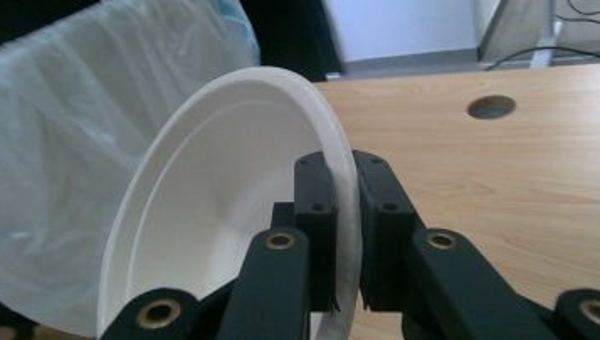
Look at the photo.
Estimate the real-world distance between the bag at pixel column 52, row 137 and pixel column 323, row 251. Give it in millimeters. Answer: 199
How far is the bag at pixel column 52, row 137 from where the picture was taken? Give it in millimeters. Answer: 209
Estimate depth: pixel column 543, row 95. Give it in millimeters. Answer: 386
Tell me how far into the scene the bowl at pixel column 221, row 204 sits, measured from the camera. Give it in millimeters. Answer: 201
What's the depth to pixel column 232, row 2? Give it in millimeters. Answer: 259
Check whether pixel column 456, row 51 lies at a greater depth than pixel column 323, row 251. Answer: Yep.
